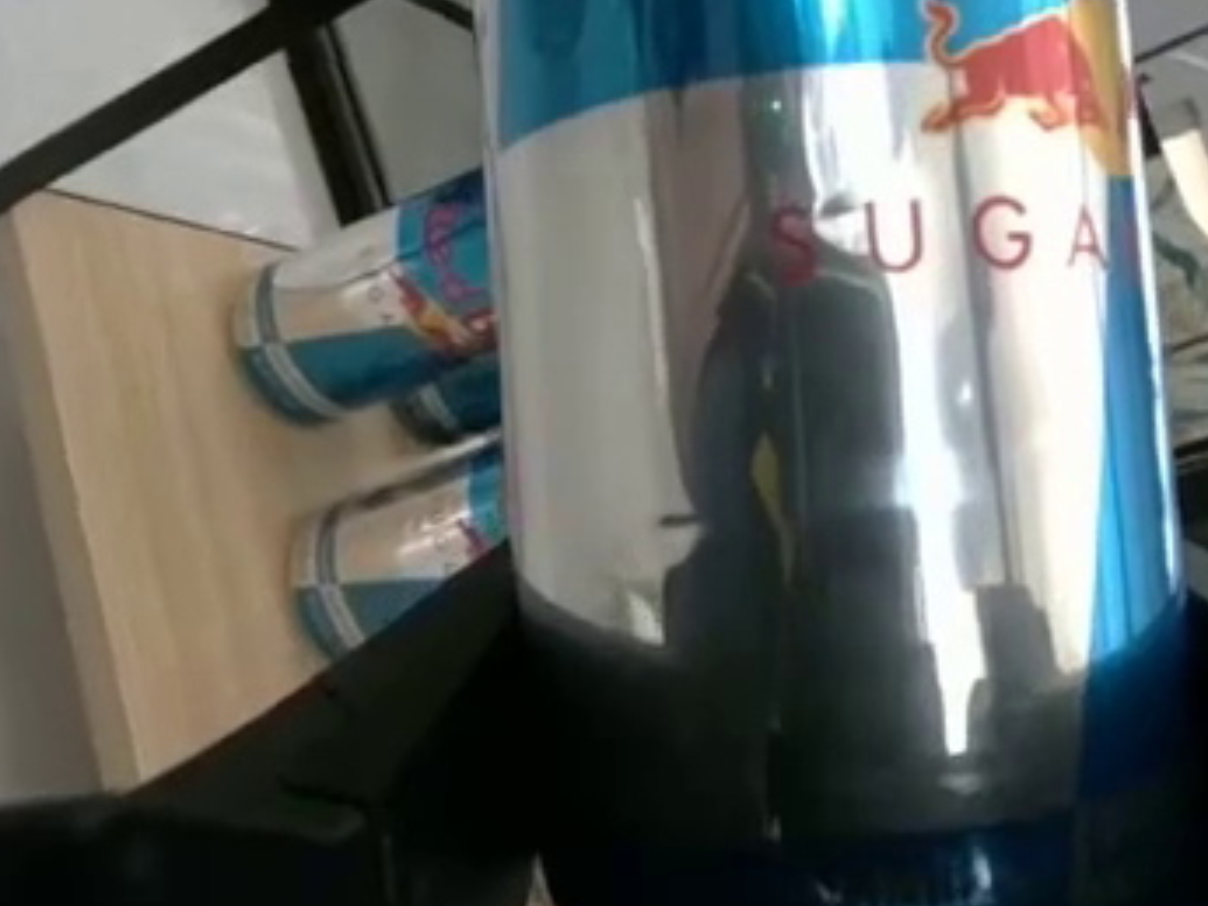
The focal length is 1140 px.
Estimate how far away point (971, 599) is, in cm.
7.6
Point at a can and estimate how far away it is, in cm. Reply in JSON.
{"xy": [845, 515], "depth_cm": 7.5}
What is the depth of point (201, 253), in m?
0.339
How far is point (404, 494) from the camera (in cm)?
33.5
